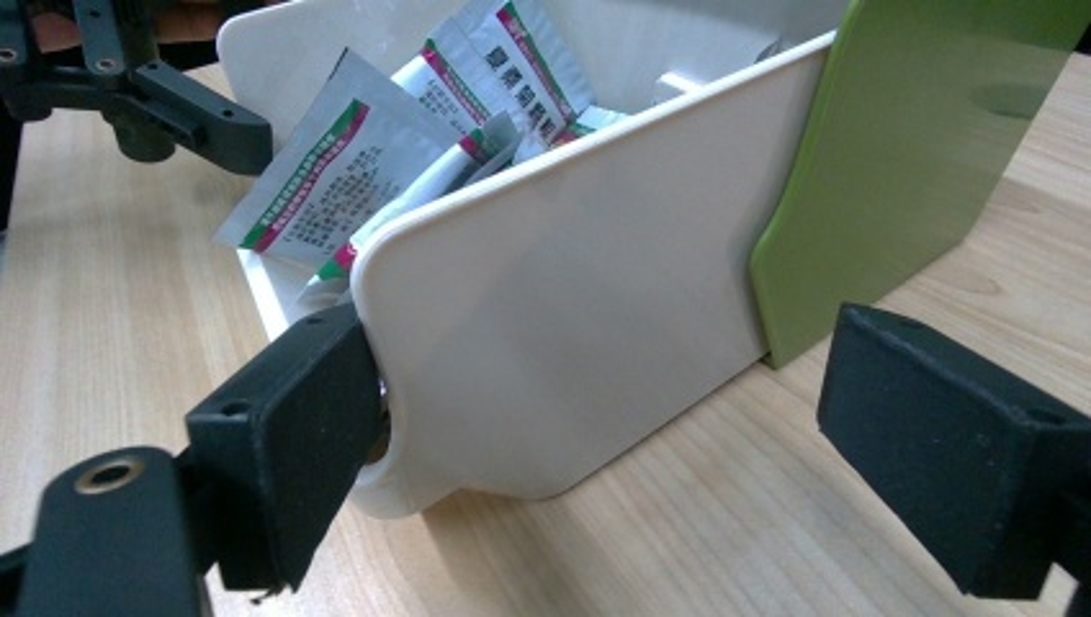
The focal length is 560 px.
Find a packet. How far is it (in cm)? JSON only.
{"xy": [369, 137], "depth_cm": 17.4}
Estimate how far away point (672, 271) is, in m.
0.12
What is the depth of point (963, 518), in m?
0.07
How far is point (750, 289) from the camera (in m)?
0.16
